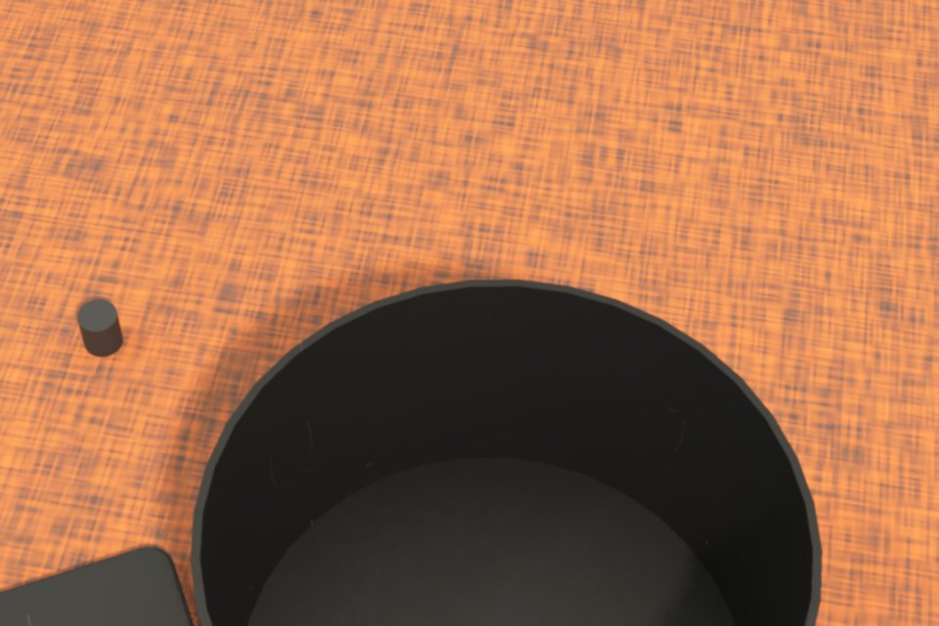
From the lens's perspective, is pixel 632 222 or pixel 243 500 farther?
pixel 632 222

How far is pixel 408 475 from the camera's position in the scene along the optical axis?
0.702 meters

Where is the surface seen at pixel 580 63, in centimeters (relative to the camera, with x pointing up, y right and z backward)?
(11.8, 5.3, -84.0)

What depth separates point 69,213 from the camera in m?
0.779

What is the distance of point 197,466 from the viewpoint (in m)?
0.707

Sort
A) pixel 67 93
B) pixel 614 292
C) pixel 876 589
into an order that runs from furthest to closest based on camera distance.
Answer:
pixel 67 93
pixel 614 292
pixel 876 589

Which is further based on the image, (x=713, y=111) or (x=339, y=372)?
(x=713, y=111)

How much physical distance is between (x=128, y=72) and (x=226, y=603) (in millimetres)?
309

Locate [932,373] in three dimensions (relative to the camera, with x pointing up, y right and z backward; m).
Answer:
(-0.025, 0.194, -0.743)

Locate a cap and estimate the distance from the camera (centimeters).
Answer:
(100, 328), 72.1 centimeters

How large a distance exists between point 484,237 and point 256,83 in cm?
13.8

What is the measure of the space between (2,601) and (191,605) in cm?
7.0

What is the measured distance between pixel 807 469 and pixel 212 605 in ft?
0.848

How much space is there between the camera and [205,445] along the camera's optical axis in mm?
712

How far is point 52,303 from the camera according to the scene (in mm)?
751

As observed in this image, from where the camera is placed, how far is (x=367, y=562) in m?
0.679

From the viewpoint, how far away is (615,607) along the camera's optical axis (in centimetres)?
67.1

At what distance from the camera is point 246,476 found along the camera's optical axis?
0.612m
